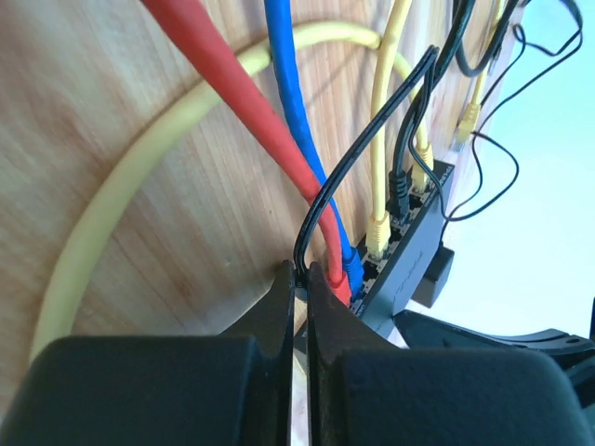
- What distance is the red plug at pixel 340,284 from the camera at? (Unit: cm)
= 16.3
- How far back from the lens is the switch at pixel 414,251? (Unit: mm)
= 234
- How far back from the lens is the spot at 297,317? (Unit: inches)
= 3.6
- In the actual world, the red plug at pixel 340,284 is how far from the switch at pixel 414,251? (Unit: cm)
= 9.0
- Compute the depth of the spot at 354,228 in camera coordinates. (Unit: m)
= 0.201
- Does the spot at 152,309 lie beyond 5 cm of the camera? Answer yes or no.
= yes
